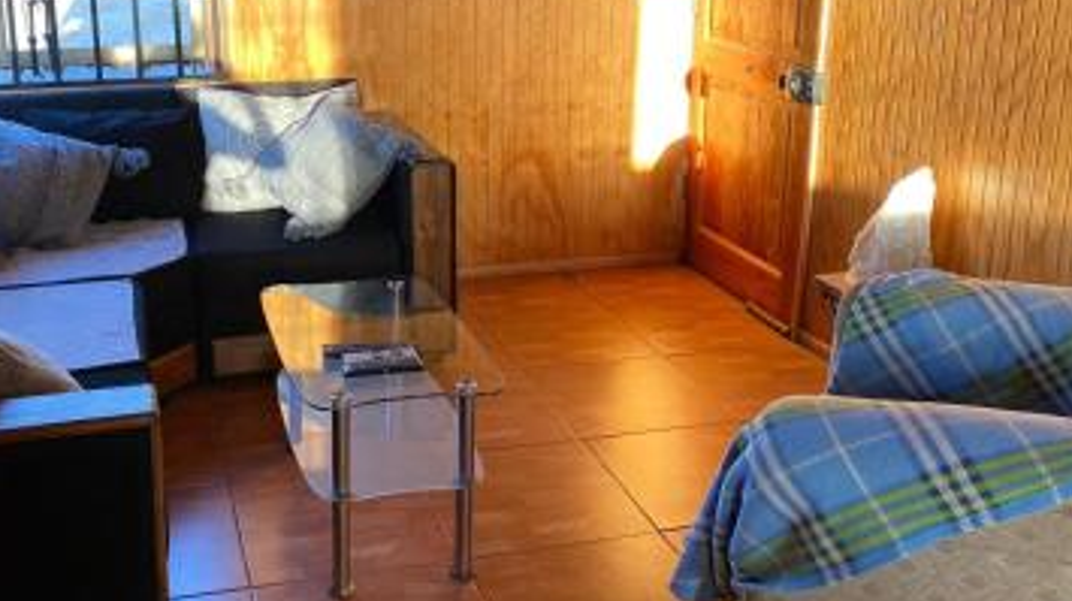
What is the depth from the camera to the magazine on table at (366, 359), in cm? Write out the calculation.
Edges: (323, 361), (423, 361)
Physical size parallel to the image plane ≈ 23.5 cm
Apparent size = 423 − 323 = 100 px
Focal length ≈ 1160 px
Distance = focal length × physical size / apparent size = 1160 × 23.5 / 100 = 272.6 cm
